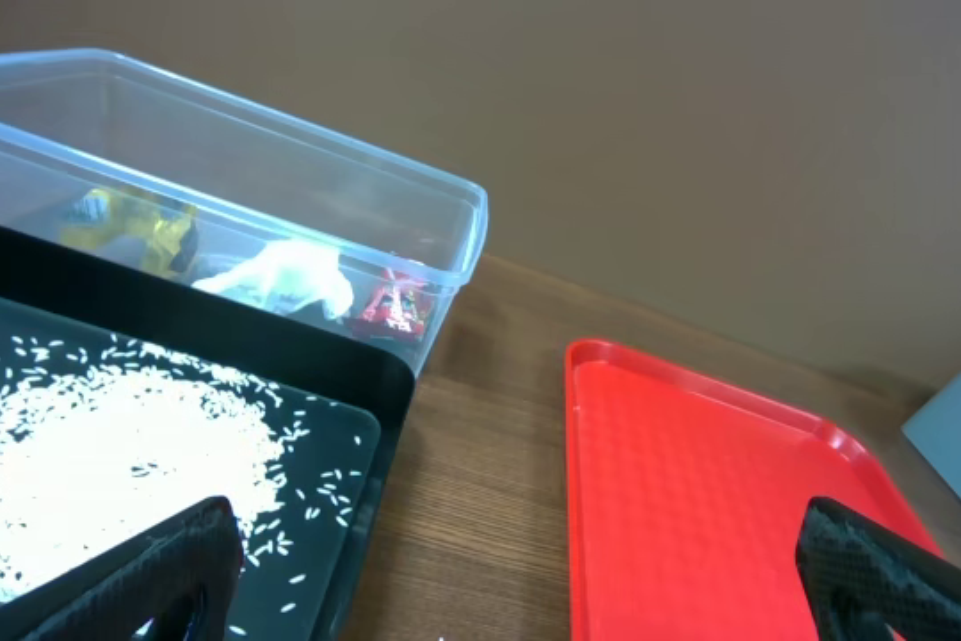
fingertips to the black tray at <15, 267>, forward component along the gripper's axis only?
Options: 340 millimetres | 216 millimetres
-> 216 millimetres
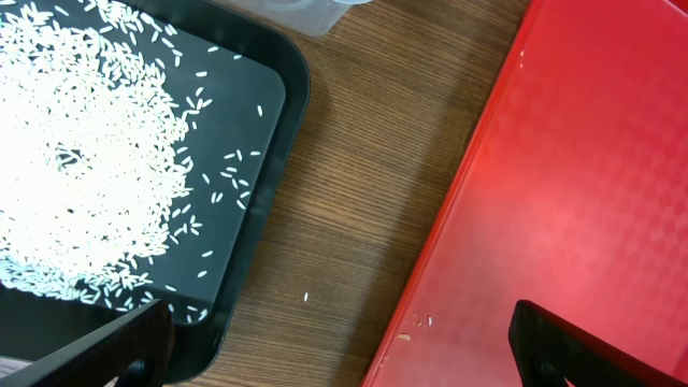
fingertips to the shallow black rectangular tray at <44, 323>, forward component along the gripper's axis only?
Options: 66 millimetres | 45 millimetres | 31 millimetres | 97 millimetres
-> 66 millimetres
